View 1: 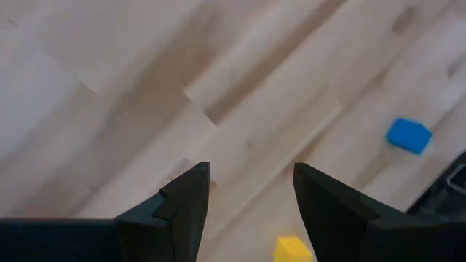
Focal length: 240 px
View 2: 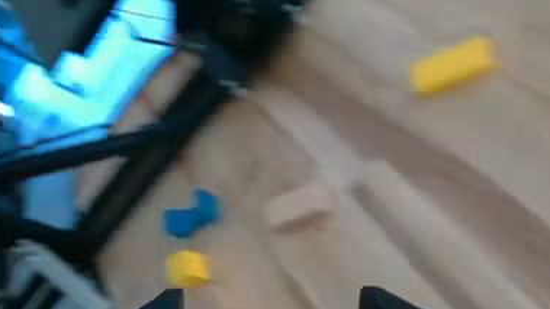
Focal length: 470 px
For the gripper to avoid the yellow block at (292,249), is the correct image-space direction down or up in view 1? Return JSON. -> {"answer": "up"}
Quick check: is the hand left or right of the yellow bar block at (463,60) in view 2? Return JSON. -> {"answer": "left"}
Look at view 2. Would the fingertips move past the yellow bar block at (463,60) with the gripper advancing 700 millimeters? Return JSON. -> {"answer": true}
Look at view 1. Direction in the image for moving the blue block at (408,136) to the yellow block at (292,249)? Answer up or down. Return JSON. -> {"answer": "down"}
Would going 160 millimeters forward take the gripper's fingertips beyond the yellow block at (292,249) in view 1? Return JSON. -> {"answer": true}
